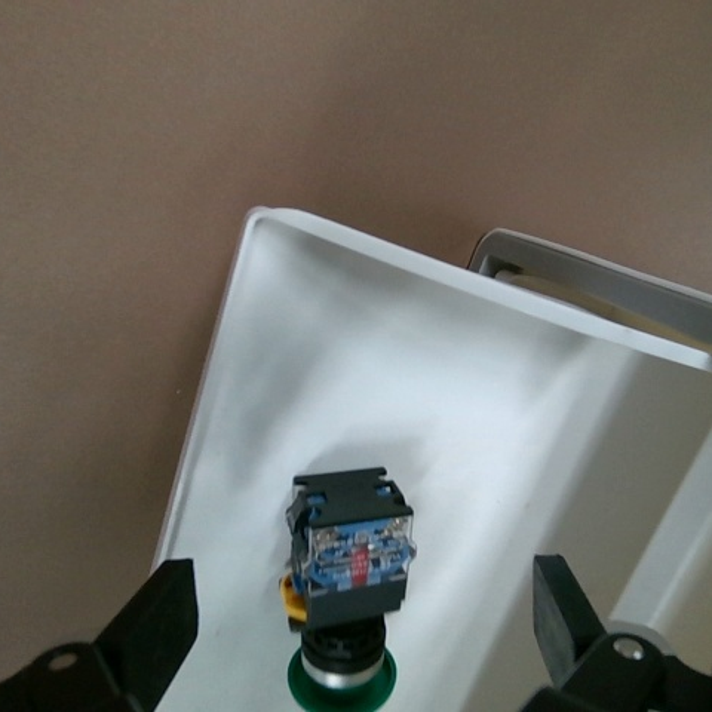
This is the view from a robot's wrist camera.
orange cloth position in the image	Not in view.
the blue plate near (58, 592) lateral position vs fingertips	Not visible.
fingers to the green-capped button forward along the tool axis	19 mm.
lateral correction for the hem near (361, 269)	Not found.
